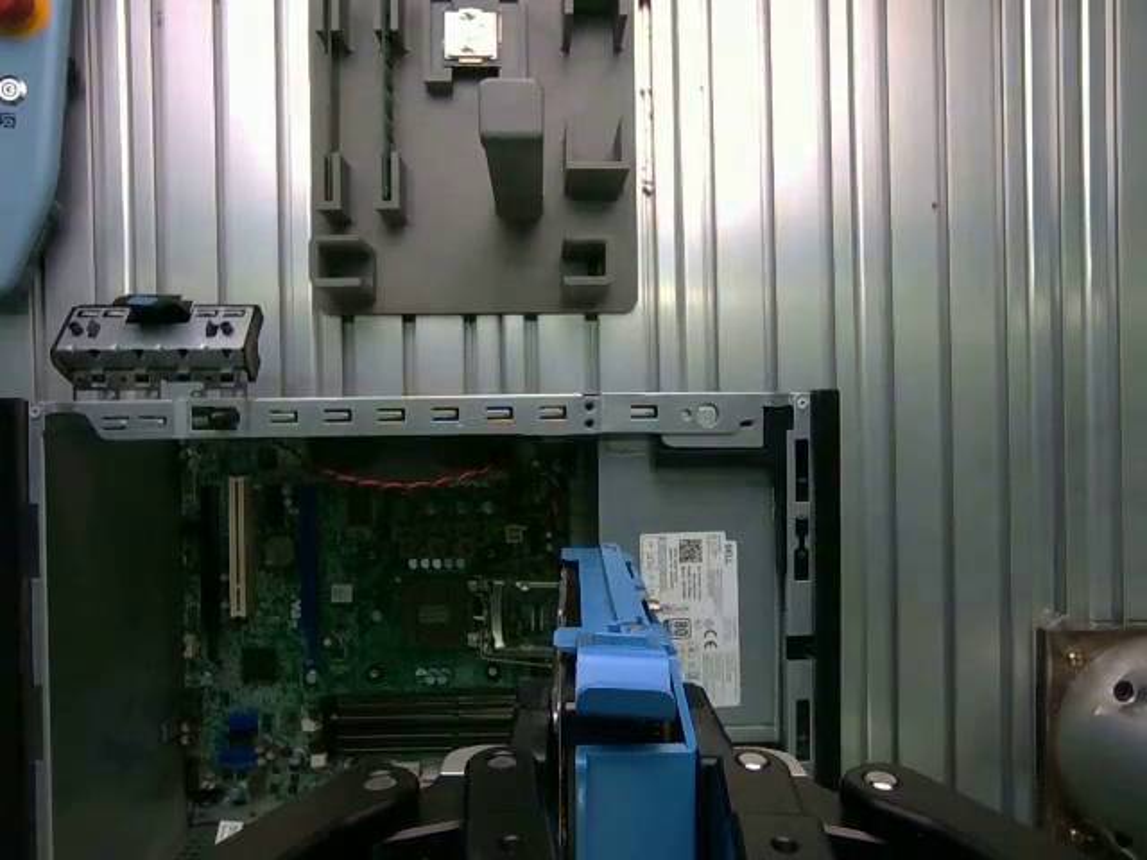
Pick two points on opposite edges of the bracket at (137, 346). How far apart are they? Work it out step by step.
Real size ≈ 9.3 cm
Edges: (52, 346), (258, 346)
Size in pixels = 258 − 52 = 206 px
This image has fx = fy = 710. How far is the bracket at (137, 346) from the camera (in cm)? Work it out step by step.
Depth = focal length × real size / size in pixels = 710 × 9.3 / 206 = 32.1 cm
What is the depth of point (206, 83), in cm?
45.9
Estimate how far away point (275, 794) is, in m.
0.442
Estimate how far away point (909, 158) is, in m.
0.476
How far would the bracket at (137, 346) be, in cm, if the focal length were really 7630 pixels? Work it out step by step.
Depth = focal length × real size / size in pixels = 7630 × 9.3 / 206 = 344.5 cm
